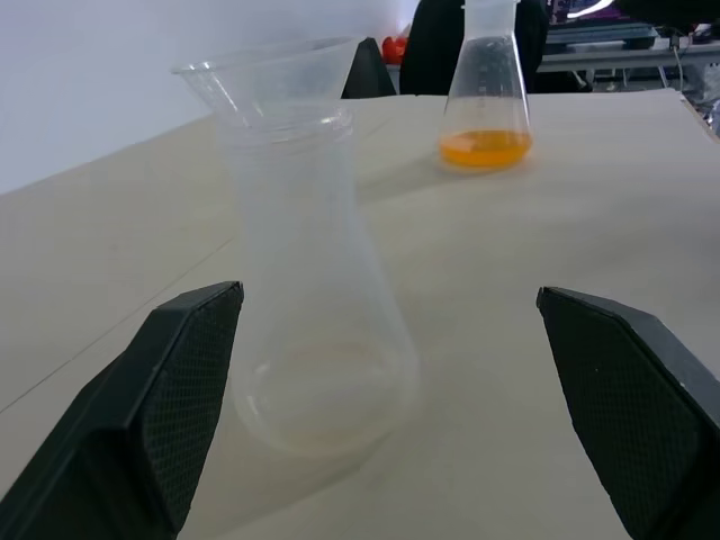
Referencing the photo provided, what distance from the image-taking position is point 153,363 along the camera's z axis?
0.205 ft

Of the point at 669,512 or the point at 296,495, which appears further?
the point at 296,495

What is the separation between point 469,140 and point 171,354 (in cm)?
41.2

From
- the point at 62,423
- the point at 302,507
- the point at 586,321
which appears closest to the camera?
the point at 62,423

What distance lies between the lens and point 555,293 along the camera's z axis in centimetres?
9.7

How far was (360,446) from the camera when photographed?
7.30 inches

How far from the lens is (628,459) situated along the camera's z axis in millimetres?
69

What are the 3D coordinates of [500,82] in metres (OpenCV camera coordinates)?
(0.126, -0.171, 0.396)

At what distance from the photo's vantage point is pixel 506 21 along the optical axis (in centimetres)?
37.7

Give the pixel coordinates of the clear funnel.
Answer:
(270, 79)

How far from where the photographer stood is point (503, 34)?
381mm

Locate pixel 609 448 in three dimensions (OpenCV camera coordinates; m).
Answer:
(0.042, 0.030, 0.074)

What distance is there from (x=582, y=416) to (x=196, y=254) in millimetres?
327

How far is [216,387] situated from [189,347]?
1.7 centimetres

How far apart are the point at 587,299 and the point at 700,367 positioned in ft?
0.081

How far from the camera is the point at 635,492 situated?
0.221 feet

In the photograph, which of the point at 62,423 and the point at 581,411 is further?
the point at 581,411

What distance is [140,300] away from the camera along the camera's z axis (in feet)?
1.028
